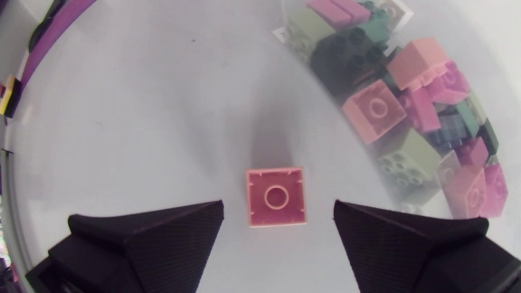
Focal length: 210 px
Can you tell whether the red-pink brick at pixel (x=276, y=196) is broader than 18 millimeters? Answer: Yes
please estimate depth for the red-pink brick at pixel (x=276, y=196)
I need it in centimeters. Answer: 11.1 centimeters, roughly.
